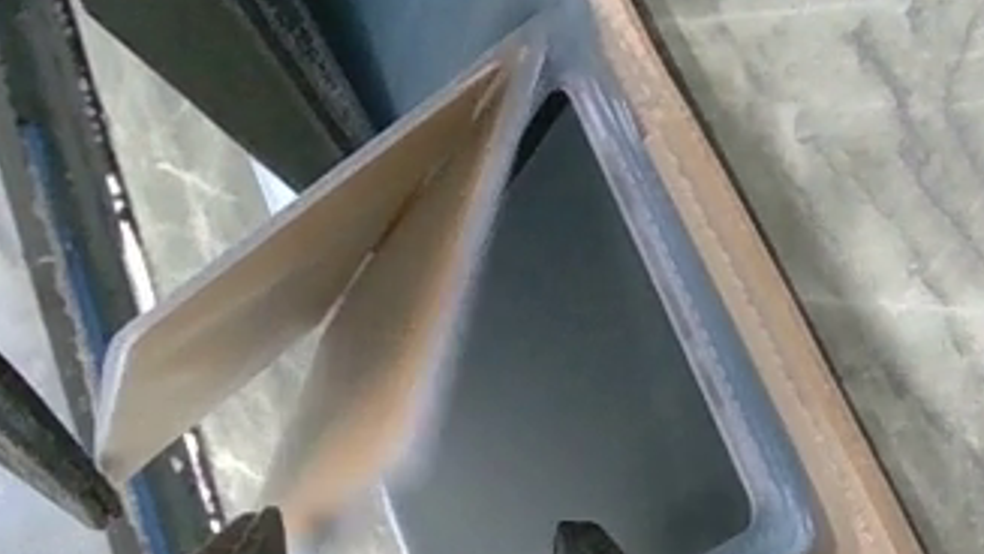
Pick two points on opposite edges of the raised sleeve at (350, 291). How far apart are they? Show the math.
Actual size ≈ 2.9 cm
Endpoints: (286, 207), (434, 401)
Size in pixels = √((434 − 286)² + (401 − 207)²) = 244 px
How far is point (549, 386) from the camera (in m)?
0.17
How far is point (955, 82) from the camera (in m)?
0.11
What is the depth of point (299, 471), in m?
0.18
